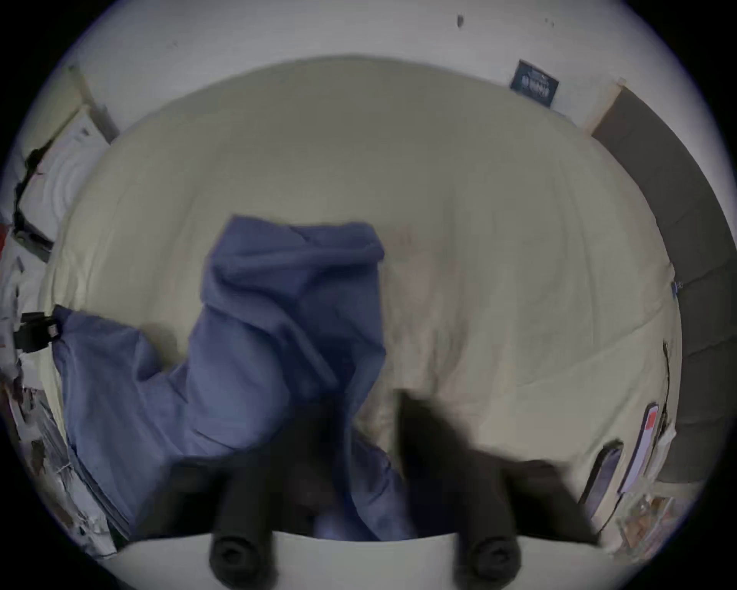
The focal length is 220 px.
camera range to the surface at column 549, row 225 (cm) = 15.6
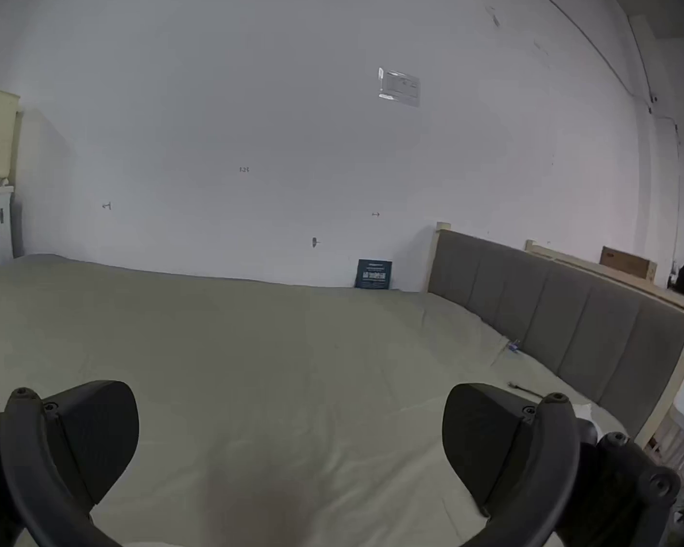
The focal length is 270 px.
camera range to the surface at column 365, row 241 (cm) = 126.6
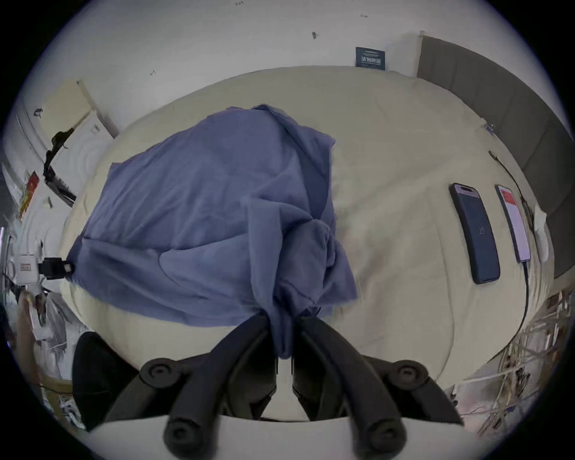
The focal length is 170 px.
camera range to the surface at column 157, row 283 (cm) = 15.1
